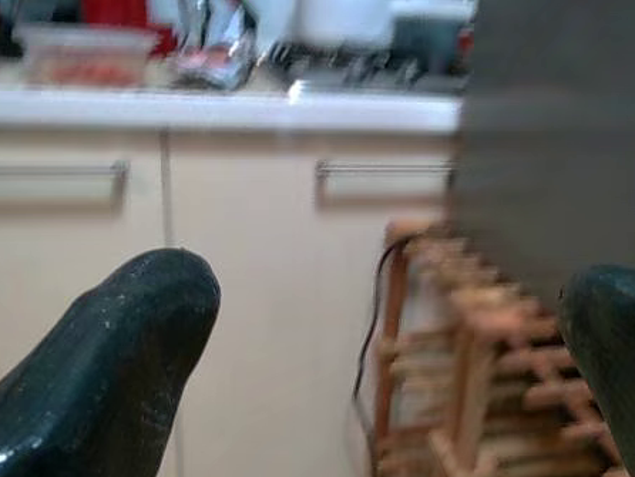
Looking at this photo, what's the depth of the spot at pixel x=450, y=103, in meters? 0.716 meters
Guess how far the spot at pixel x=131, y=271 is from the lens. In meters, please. 0.086 meters
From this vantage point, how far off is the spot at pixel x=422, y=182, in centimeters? 76.0 centimeters
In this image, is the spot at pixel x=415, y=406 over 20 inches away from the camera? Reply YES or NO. YES
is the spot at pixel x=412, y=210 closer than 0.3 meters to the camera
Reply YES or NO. NO
